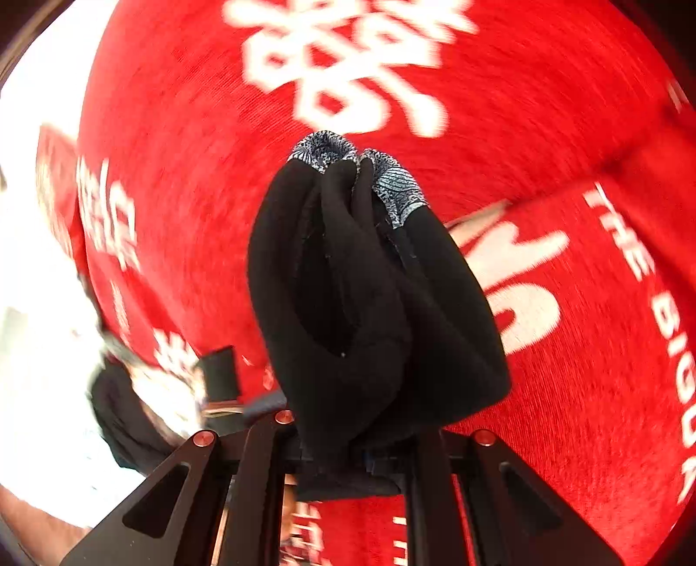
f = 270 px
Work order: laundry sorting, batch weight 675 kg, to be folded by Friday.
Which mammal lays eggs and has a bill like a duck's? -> The platypus
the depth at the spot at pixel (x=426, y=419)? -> 68 mm
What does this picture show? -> A gripper holds a black cloth item with a patterned edge in front of bright red fabric printed with white characters and lettering.
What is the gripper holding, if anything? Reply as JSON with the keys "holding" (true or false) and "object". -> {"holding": true, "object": "black cloth item with a patterned edge"}
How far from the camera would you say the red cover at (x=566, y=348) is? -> 150 mm
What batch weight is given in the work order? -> 675 kg
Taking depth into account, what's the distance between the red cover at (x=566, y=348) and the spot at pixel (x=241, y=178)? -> 328 mm
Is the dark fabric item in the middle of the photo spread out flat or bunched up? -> It is bunched up and folded rather than spread out flat.
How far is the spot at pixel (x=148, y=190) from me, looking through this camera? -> 263 mm
